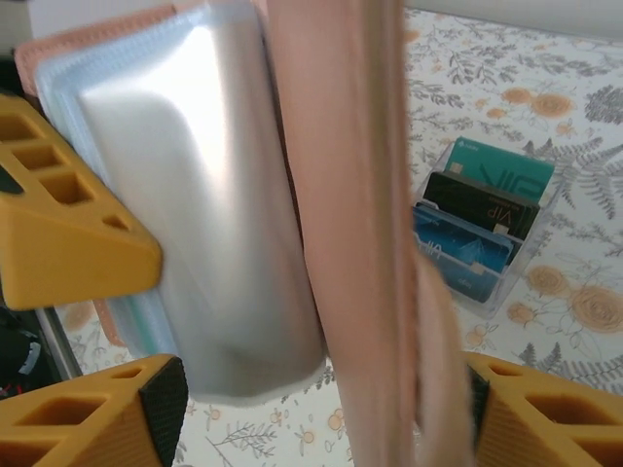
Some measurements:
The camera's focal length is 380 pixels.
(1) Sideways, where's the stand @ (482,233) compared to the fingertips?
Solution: right 13.9 cm
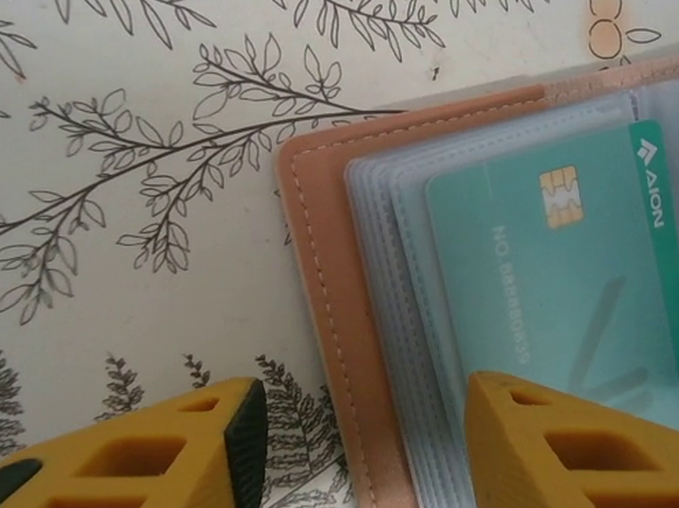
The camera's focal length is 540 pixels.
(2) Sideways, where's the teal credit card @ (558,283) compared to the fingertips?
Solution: right 3.9 cm
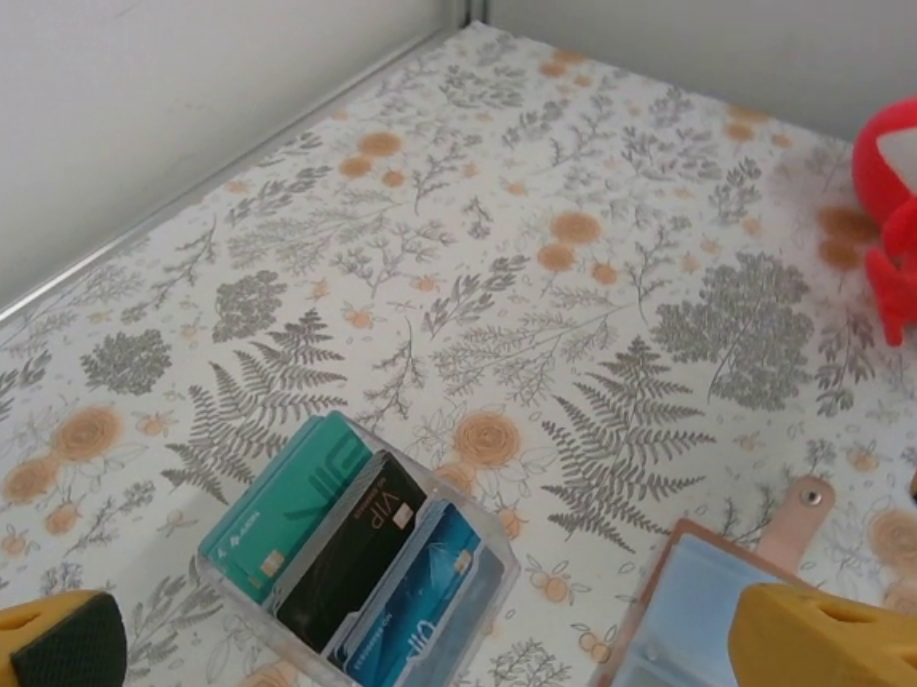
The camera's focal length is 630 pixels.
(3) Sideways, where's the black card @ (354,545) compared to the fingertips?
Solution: left 3.0 cm
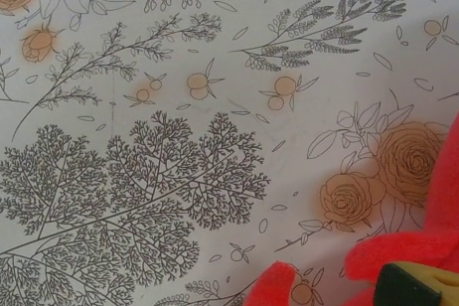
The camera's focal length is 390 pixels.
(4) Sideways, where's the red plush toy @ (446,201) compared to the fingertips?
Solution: right 10.6 cm
